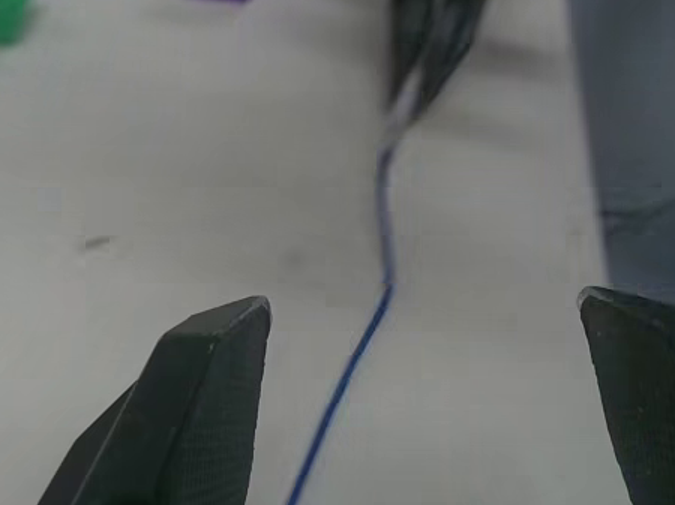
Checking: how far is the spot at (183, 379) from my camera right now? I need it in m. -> 0.069
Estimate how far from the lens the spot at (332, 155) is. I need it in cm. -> 21.7
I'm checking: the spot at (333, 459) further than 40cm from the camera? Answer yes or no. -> no
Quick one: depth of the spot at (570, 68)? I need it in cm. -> 25.8
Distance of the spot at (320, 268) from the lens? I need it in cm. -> 18.8
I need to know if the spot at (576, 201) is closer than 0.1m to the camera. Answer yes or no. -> no
